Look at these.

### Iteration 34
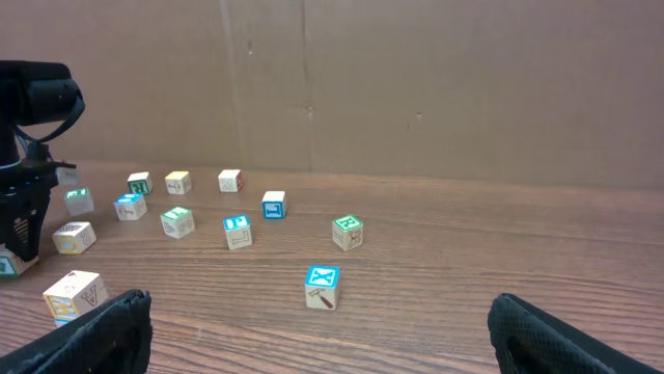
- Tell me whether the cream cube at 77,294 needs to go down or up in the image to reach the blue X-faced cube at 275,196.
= up
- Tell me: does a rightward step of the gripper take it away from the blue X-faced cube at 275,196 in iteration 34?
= Yes
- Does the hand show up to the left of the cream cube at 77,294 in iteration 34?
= No

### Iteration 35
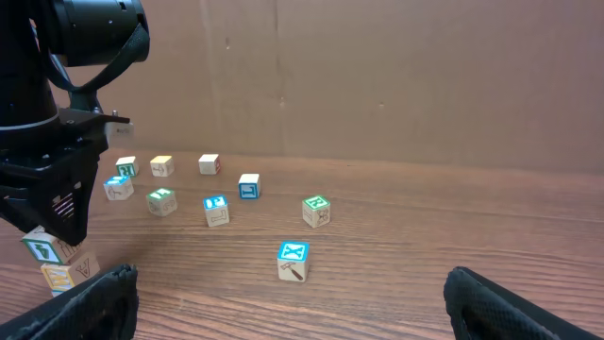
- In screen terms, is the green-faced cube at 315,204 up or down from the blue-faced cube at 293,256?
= up
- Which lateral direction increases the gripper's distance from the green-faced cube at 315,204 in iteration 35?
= left
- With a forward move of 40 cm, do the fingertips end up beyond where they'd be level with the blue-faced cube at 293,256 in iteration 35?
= Yes
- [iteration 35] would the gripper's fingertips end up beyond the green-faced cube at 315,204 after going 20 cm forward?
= No
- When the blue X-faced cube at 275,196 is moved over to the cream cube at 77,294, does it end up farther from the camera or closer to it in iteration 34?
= closer
